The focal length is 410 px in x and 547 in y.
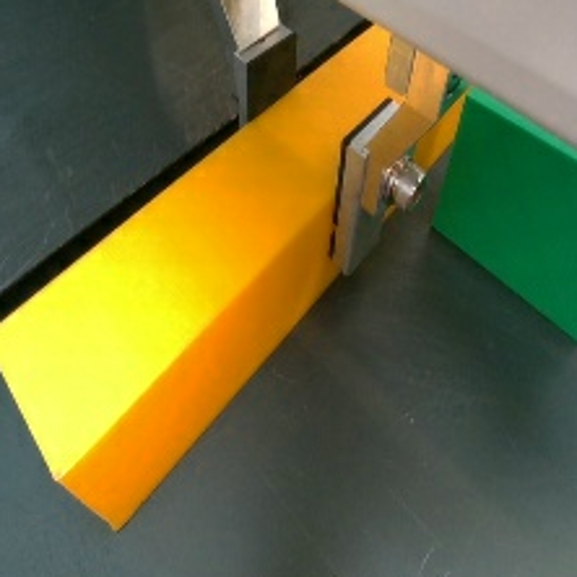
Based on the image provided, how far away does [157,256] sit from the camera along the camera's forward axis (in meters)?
0.107

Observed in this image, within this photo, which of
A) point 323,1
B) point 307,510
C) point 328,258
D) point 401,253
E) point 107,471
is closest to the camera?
point 107,471

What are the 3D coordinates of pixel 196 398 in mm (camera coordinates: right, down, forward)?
(-25, 23, 110)

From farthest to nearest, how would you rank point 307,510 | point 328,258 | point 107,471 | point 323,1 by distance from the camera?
point 323,1
point 328,258
point 307,510
point 107,471

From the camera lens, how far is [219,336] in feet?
0.346

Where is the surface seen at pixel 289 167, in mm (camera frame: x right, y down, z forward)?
(0, -28, 125)

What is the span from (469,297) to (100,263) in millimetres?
123

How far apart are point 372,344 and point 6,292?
0.427ft

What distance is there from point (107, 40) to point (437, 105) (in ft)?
0.422

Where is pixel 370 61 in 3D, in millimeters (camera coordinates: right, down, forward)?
(31, -65, 154)

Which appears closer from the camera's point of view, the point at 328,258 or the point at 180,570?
the point at 180,570

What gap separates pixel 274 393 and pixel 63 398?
6.2cm

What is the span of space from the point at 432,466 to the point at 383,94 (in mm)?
94

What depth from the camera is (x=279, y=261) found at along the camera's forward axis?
0.368 ft

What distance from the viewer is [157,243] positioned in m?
0.109

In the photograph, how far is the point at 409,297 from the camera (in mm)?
148

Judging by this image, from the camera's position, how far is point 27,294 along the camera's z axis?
14.8 centimetres

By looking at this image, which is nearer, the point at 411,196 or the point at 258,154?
the point at 411,196

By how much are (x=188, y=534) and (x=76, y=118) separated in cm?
12.0

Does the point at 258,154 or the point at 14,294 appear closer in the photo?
the point at 258,154

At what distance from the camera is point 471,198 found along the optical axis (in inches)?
5.69

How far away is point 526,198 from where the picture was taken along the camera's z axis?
12.9 cm

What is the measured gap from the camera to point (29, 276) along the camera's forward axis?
150 millimetres
